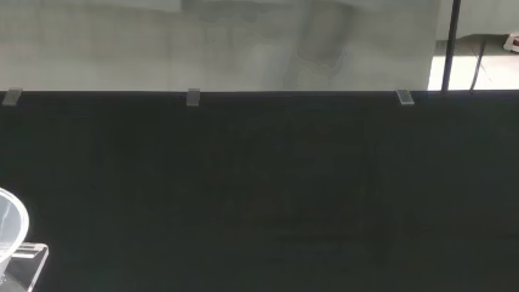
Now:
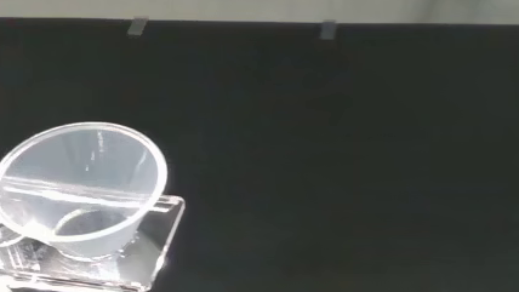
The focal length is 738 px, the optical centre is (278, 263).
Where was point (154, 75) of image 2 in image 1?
[30, 142]
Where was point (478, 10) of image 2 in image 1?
[329, 79]
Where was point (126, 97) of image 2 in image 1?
[3, 162]
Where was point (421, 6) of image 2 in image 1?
[279, 76]
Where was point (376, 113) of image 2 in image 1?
[237, 170]
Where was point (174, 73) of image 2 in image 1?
[49, 139]
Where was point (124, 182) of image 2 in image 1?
out of view
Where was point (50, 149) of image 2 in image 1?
out of view
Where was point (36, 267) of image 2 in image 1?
out of view
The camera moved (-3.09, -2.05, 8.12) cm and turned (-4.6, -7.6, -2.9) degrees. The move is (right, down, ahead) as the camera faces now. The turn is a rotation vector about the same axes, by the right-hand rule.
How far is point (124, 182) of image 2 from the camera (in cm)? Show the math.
Same point in image 1: out of view, so can't triangulate
Estimated depth ≈ 41.0 cm
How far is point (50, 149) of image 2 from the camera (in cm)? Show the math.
Same point in image 1: out of view, so can't triangulate
Estimated depth ≈ 40.7 cm
